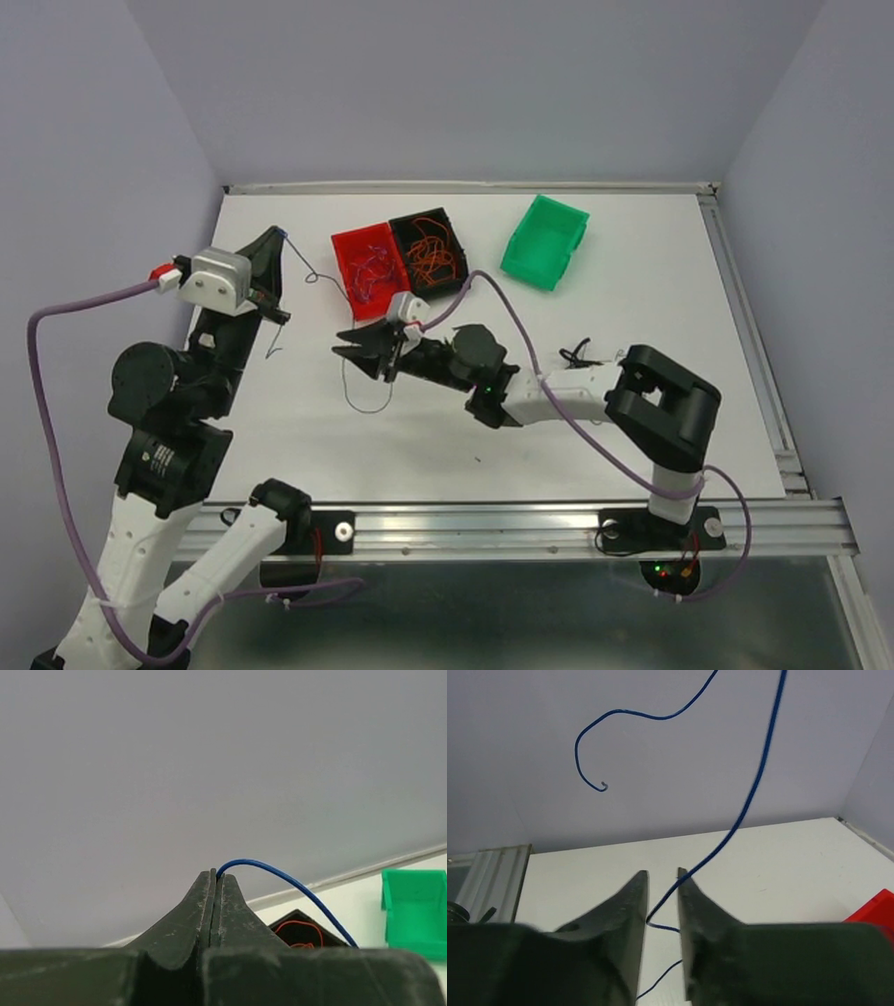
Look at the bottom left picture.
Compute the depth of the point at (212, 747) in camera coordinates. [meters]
roughly 0.676 metres
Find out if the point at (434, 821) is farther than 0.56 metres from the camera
yes
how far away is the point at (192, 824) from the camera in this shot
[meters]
roughly 0.743 metres
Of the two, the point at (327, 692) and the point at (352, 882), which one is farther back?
the point at (352, 882)
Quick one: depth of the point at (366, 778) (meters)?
roughly 0.785 metres
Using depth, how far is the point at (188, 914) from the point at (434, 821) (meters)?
roughly 0.949 metres
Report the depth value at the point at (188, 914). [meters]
roughly 0.099 metres
